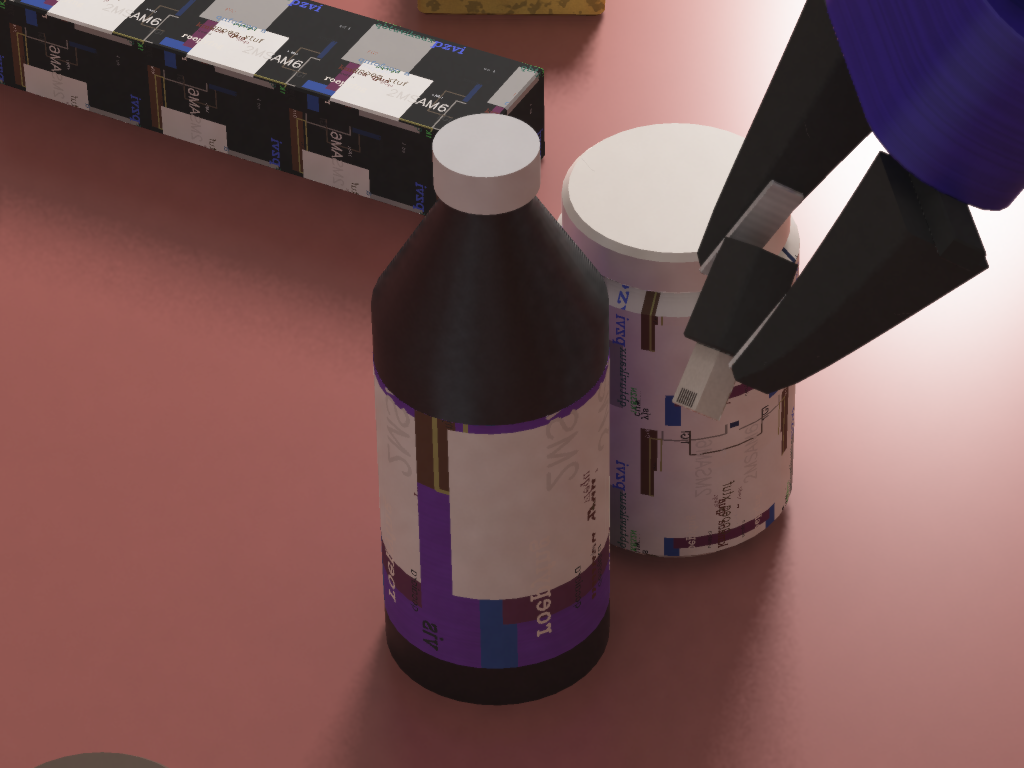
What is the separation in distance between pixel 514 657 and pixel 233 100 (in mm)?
291

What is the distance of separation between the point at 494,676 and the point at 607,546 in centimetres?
5.1

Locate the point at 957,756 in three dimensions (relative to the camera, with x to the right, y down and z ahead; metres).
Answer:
(0.131, 0.109, 1.329)

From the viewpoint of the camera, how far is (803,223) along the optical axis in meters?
1.529

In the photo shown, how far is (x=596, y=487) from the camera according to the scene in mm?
1318

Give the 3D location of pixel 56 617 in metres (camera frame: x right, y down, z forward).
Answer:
(-0.139, 0.071, 1.382)

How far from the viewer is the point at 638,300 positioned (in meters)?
1.333

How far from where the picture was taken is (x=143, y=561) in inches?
55.17

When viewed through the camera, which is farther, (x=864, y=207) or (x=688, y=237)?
(x=688, y=237)

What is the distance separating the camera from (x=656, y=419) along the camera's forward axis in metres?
1.357

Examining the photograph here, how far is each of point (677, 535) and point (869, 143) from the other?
0.233 metres

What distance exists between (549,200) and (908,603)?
0.764 feet

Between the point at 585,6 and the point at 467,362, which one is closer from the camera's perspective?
the point at 467,362

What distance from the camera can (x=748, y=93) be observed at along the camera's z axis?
1.588 metres

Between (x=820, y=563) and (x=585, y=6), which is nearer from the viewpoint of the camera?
(x=820, y=563)

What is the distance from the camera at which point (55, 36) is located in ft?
5.155

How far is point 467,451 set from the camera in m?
1.287

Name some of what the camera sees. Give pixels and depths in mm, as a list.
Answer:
- bottle (493, 431): 1281 mm
